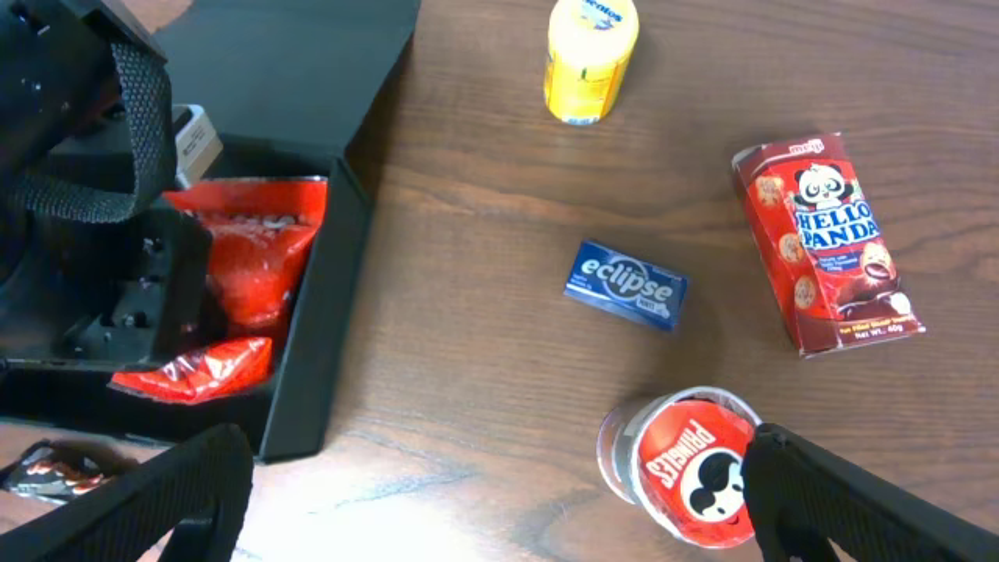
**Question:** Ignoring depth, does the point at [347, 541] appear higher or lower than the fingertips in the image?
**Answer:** Lower

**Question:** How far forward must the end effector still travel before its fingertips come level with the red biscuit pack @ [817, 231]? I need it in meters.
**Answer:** 0.238 meters

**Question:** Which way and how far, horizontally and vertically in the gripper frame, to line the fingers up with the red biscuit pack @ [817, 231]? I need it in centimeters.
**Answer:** Right 20.7 centimeters; down 3.6 centimeters

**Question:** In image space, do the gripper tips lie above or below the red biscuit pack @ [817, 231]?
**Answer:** Below

